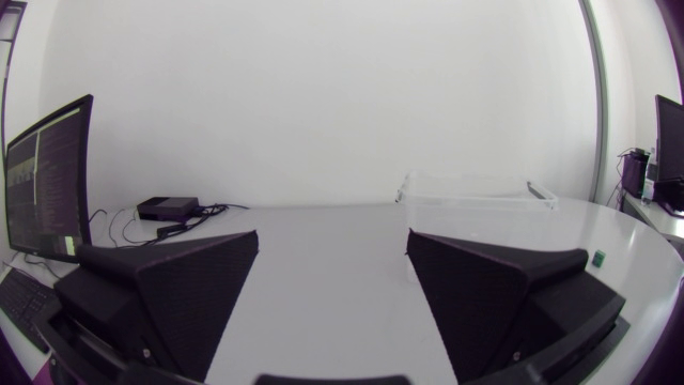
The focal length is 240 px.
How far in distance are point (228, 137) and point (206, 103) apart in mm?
153

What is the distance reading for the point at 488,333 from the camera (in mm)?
46

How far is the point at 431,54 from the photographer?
0.702 metres

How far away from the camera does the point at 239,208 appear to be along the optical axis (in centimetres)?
83.2

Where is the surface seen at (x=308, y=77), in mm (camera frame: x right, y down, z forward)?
(-76, -311, 733)

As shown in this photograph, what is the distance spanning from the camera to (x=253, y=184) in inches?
32.18

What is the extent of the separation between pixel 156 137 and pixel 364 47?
85.6 cm

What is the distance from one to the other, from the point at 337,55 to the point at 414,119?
1.075ft

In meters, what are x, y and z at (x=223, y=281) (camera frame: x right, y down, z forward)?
(-0.037, 0.037, 0.072)

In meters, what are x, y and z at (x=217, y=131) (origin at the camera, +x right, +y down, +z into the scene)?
(-0.402, -0.152, 0.776)

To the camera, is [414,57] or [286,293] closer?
[286,293]

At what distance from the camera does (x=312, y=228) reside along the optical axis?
2.160 ft

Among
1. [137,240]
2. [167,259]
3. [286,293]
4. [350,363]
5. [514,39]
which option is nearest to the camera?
[167,259]

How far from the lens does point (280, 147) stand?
2.578ft

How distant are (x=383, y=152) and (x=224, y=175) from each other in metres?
0.559

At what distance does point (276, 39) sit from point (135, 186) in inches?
34.44

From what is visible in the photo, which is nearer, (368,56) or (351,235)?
(351,235)

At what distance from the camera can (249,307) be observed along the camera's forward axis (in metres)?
0.348

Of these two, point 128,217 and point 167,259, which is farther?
point 128,217

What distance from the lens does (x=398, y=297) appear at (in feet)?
1.194

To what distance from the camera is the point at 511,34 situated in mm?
658

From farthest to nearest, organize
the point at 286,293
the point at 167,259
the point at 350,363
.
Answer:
the point at 286,293 > the point at 350,363 > the point at 167,259

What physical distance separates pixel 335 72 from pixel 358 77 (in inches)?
3.04
